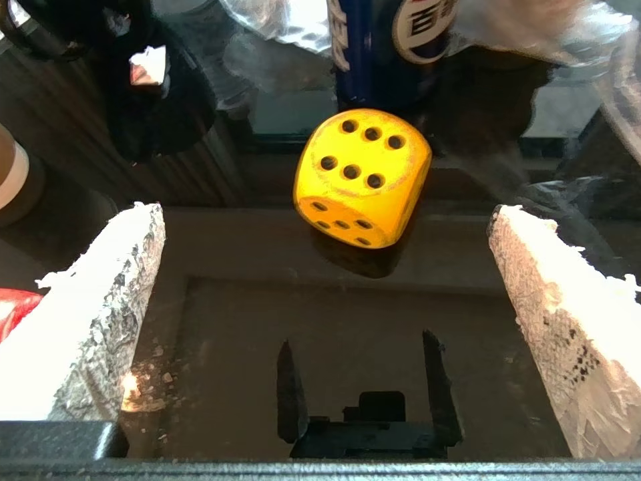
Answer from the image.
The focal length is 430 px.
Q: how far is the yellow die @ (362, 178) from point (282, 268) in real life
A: approx. 6.8 cm
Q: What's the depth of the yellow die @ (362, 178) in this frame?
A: approx. 19.4 cm
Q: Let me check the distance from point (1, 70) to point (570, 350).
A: approx. 41.6 cm
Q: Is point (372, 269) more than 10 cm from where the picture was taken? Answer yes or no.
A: yes
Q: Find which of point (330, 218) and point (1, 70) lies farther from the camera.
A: point (1, 70)
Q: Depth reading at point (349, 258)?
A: approx. 22.8 cm
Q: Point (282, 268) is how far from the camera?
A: approx. 22.9 cm
